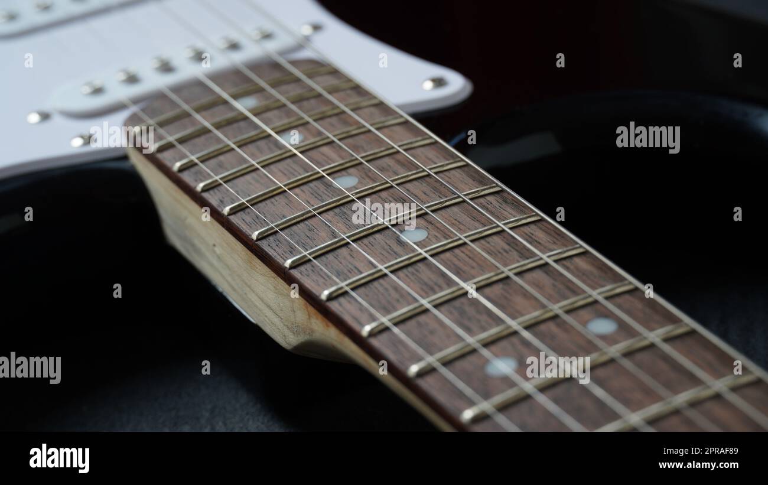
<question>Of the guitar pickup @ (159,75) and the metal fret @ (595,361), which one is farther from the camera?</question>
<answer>The guitar pickup is farther.</answer>
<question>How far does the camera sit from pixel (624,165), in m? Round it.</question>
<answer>Roughly 0.36m from the viewpoint.</answer>
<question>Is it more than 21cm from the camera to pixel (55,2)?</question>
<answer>yep</answer>
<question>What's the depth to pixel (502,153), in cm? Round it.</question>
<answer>Roughly 36cm from the viewpoint.</answer>
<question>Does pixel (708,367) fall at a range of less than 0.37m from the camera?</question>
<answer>yep</answer>
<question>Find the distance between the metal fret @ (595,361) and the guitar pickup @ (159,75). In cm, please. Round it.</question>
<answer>They're about 20cm apart.</answer>
